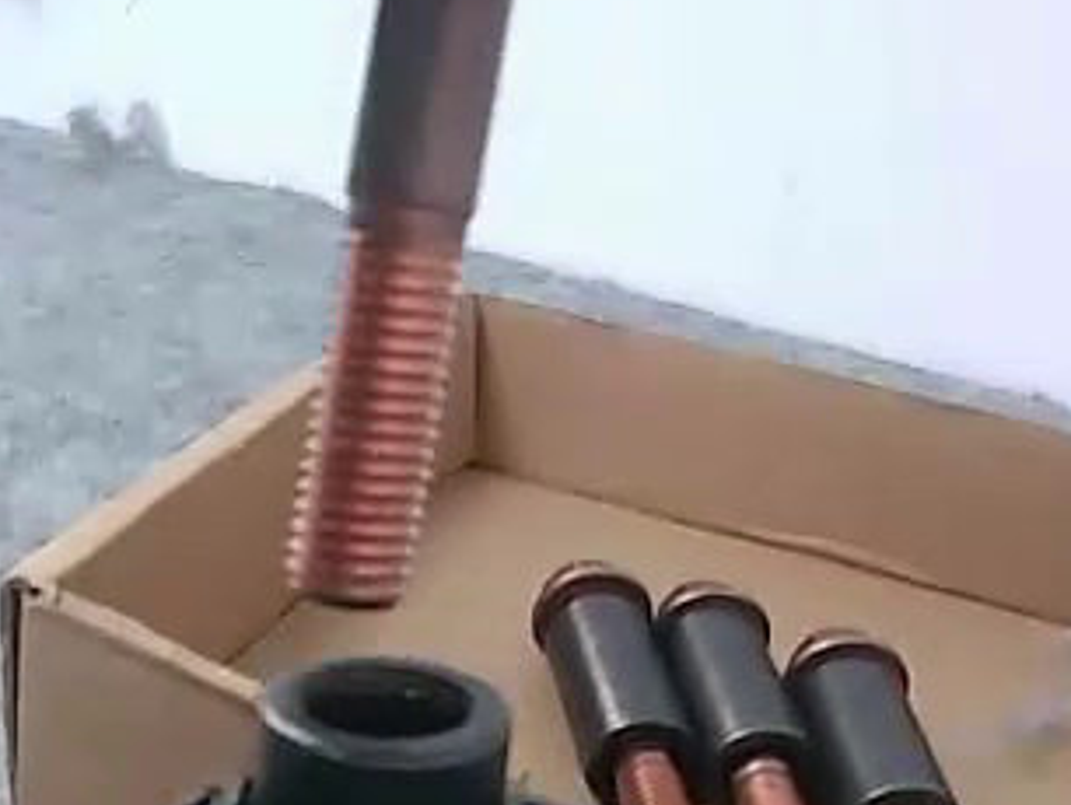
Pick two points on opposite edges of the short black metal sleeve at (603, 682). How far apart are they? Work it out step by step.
Actual size ~ 1.7 cm
Endpoints: (560, 698), (662, 661)
Size in the image = sqrt((662 - 560)**2 + (698 - 661)**2) = 109 px
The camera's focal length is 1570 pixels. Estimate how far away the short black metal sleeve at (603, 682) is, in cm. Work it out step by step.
Depth = focal length * actual size / size in the image = 1570 * 1.7 / 109 = 24.5 cm
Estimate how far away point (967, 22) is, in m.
0.410
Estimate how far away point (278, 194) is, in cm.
52.0
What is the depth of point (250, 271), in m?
0.454
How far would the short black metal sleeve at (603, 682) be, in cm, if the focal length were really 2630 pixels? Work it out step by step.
Depth = focal length * actual size / size in the image = 2630 * 1.7 / 109 = 41.0 cm
